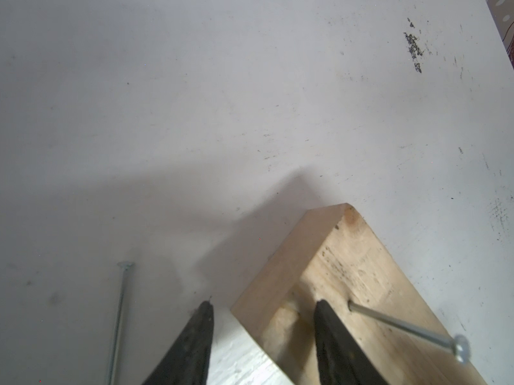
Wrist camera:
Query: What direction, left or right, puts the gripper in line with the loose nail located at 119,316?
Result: Left
